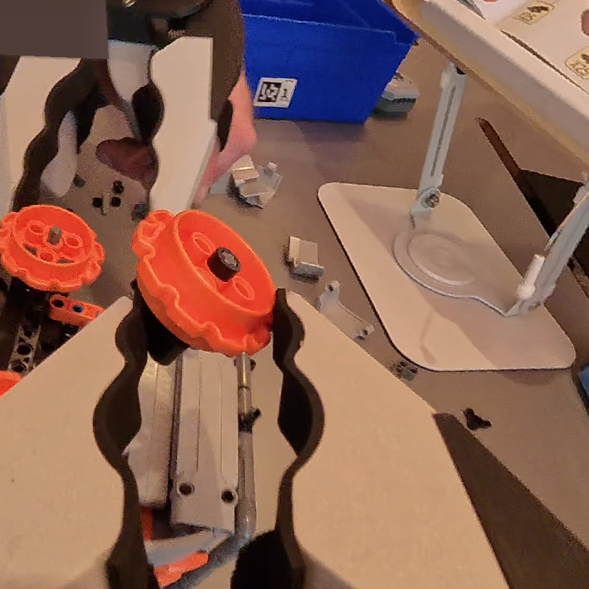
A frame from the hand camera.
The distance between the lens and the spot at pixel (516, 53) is 39 centimetres.
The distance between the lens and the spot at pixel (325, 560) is 7 centimetres.
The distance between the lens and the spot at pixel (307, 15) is 79 centimetres.
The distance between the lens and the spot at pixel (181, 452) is 24 centimetres.
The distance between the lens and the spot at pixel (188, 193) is 23 centimetres.
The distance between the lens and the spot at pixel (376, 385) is 10 centimetres.
